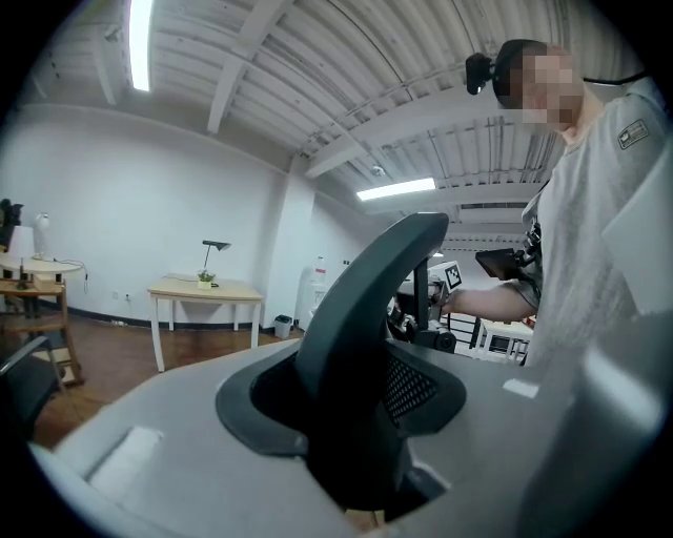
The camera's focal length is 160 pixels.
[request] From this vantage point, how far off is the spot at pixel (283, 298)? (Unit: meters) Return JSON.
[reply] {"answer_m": 2.27}
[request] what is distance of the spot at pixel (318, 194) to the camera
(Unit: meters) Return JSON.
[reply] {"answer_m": 2.84}
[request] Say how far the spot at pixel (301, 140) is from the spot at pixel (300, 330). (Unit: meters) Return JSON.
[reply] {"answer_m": 2.98}
